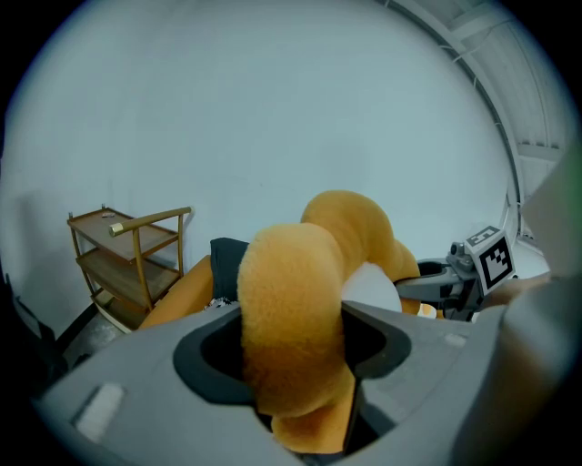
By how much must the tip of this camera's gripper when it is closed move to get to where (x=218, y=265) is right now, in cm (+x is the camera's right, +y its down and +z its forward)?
(-33.8, 8.5, 45.3)

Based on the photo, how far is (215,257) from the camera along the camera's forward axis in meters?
0.56

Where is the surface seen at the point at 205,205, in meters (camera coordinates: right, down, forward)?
(-0.400, -0.135, 0.564)

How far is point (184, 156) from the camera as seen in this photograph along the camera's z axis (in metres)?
0.47

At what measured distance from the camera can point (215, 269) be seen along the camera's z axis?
1.828ft

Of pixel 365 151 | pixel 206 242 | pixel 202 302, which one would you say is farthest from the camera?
pixel 206 242

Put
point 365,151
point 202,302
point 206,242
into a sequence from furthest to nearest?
point 206,242, point 365,151, point 202,302

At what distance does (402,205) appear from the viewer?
0.62 m

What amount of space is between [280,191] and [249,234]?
24.4 cm

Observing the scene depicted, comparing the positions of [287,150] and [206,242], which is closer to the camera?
[287,150]

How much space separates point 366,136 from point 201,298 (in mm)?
993

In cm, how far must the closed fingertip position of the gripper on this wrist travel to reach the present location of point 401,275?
17.6

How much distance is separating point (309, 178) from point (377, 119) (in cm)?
45.6

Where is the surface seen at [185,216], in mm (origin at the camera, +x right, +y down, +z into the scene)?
(-532, -91, 574)

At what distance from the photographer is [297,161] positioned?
1.748 ft

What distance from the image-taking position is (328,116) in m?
0.47

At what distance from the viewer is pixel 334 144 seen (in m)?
0.51

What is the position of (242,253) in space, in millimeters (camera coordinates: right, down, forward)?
(-225, 85, 589)

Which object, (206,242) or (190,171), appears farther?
(206,242)

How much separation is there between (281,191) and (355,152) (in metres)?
0.38

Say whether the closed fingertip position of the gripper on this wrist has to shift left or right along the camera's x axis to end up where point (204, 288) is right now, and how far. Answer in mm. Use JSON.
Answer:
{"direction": "left", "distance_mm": 369}

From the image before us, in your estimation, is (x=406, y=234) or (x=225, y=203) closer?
(x=225, y=203)

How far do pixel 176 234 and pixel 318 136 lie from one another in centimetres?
73.1

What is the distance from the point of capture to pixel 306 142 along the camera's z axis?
19.92 inches

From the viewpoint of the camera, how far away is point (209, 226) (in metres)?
0.60

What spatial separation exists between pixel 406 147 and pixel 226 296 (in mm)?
1175

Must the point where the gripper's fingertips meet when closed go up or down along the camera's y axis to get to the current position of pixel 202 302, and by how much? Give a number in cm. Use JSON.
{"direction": "down", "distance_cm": 22.6}
